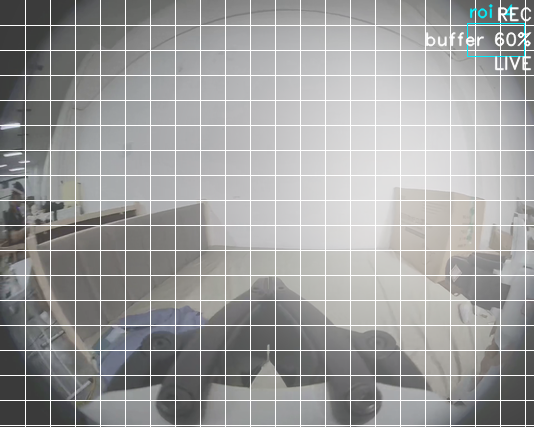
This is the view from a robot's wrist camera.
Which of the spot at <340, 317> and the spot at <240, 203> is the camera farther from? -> spot at <240, 203>
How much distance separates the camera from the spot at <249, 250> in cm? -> 115.9
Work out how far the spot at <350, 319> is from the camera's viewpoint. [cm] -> 43.1
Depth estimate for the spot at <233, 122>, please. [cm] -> 107.1
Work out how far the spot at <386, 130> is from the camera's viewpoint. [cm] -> 91.5
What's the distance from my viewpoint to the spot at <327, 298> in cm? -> 58.0
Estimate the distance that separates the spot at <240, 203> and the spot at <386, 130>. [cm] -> 131.4
